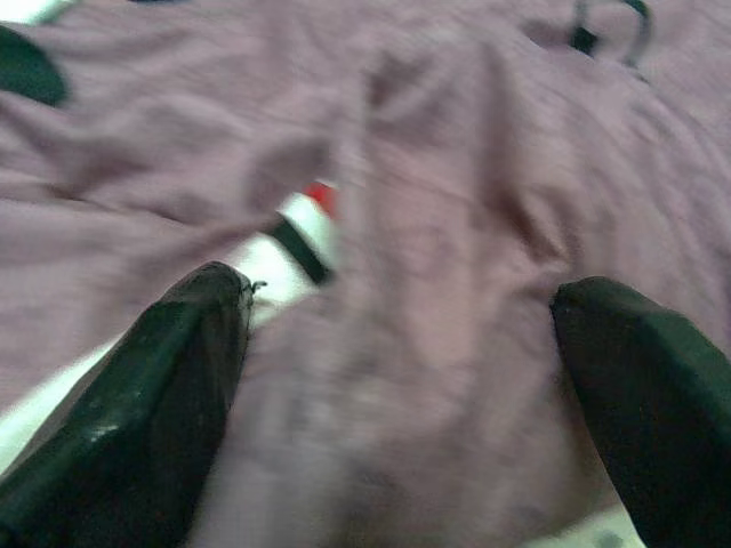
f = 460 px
**Question:** Estimate the camera's range to the spot at pixel x=229, y=246. Answer in meters. Answer in a sentence.
**Answer:** The distance between the lens and the spot at pixel x=229, y=246 is 0.124 m.

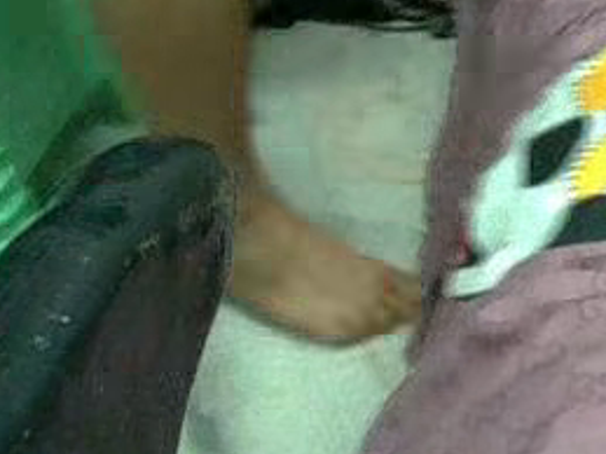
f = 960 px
**Question:** Estimate the camera's range to the spot at pixel x=522, y=277. Answer in meters. Answer in a sentence.
**Answer:** The distance between the lens and the spot at pixel x=522, y=277 is 0.317 m.

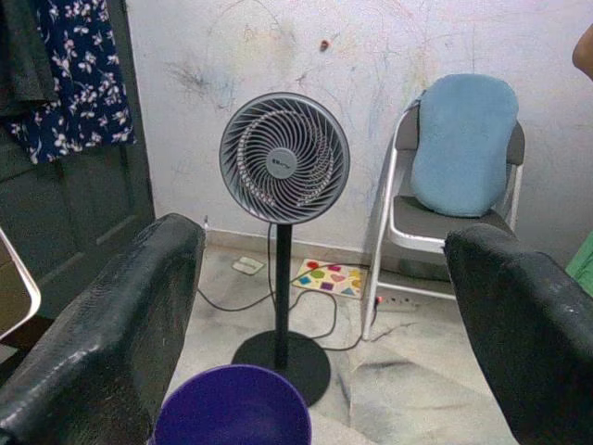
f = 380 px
**Question:** Estimate the camera's range to the spot at pixel x=457, y=148. Answer in meters. Answer in a sentence.
**Answer:** The distance between the lens and the spot at pixel x=457, y=148 is 1.110 m.

